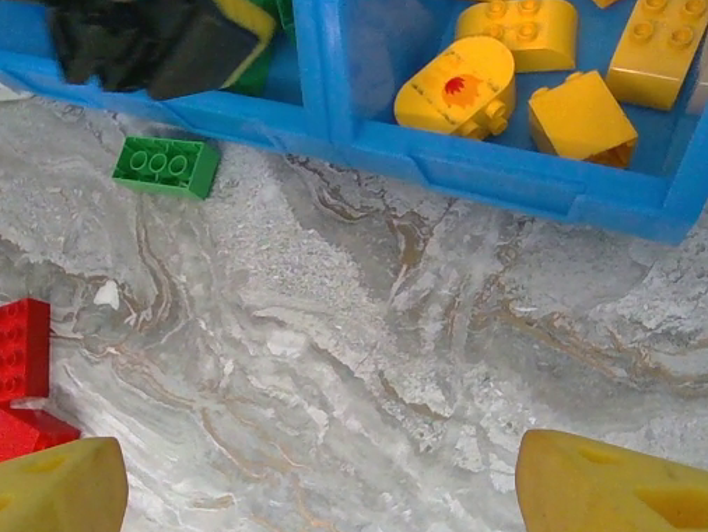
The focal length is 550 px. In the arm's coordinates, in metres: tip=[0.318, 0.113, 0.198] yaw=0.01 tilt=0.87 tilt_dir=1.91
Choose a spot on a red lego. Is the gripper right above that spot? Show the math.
Red lego: pixel (20, 324)
Where the gripper would land: (462, 459)
Error right in the picture ≈ -0.268 m
Error up in the picture ≈ 0.087 m
Picture right, in the arm's axes = (cos(yaw), sin(yaw)) = (cos(0.01), sin(0.01)) = (1.000, 0.010)
Picture up, in the arm's axes = (-sin(yaw), cos(yaw)) = (-0.010, 1.000)
Move = error right * picture right + error up * picture up = -0.268 * (1.000, 0.010) + 0.087 * (-0.010, 1.000) = (-0.269, 0.084) m
Goal = tip + move = (0.318, 0.113) + (-0.269, 0.084) = (0.049, 0.197) m
Length of the move = sqrt((-0.269)^2 + 0.084^2) = 0.282 m
Lined up (within 0.02 m)? 0.282 >= 0.02, so no
